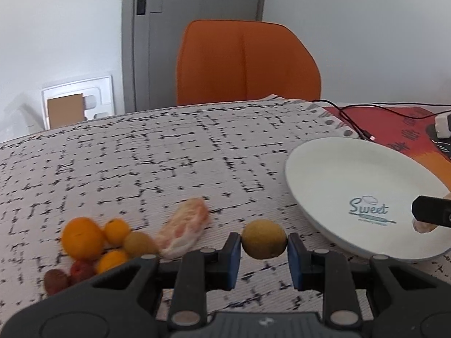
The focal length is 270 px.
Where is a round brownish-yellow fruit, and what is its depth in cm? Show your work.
Location: (264, 239)
Edges: (262, 219), (265, 259)
Apparent span = √((265 − 262)² + (259 − 219)²) = 40 px
Physical span ≈ 2.3 cm
Depth = focal length × physical span ÷ apparent span = 270 × 2.3 ÷ 40 = 15.5 cm
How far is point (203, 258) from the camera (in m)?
0.095
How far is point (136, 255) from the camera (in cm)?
18.8
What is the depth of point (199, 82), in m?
0.636
